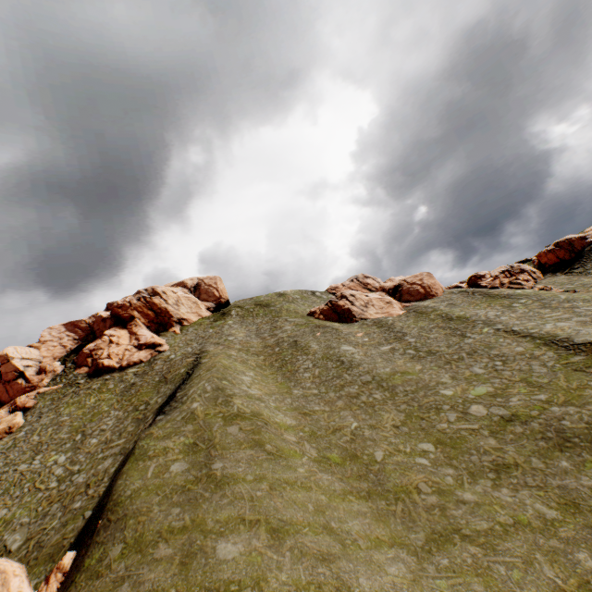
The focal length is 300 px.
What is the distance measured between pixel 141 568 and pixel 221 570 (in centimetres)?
392

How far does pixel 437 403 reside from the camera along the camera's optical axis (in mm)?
25234

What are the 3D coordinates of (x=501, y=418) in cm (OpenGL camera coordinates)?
(1512, -901, -2175)

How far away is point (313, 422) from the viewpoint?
83.8 feet

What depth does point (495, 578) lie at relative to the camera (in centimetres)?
1259

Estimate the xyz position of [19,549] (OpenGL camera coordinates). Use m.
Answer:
(-20.62, -18.97, -22.11)

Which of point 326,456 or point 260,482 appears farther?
point 326,456

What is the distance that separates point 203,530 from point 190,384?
19.9 m

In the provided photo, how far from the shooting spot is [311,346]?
4241 centimetres

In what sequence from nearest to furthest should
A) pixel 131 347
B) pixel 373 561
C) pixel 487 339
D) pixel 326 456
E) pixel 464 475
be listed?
1. pixel 373 561
2. pixel 464 475
3. pixel 326 456
4. pixel 487 339
5. pixel 131 347

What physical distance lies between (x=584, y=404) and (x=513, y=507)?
413 inches

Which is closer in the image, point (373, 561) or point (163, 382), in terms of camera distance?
point (373, 561)

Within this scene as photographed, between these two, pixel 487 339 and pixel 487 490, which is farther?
pixel 487 339

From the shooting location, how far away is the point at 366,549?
14.0 meters

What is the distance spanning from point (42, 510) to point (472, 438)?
3549 centimetres

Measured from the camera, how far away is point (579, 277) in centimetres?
4772

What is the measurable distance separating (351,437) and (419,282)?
131ft

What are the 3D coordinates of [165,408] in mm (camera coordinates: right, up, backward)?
(-12941, -11112, -29266)

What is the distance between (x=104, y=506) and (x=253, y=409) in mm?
11415

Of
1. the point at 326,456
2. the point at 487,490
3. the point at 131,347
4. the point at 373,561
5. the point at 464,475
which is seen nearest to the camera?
the point at 373,561

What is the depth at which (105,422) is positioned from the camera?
120ft

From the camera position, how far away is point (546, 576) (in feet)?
40.7

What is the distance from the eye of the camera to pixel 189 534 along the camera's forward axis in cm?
1448
